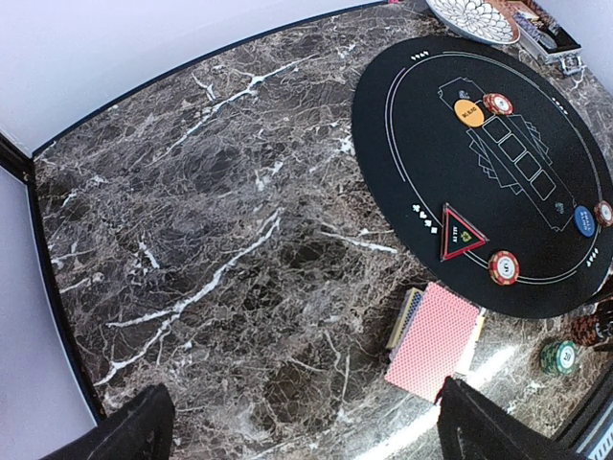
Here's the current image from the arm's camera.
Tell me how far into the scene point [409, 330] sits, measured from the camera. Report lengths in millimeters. 284
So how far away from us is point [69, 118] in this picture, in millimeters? 398
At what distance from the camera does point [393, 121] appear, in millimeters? 402
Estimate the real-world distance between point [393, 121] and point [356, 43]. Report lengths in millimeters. 166
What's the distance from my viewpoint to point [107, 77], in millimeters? 387
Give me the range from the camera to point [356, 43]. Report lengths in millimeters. 457
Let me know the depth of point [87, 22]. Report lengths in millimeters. 297
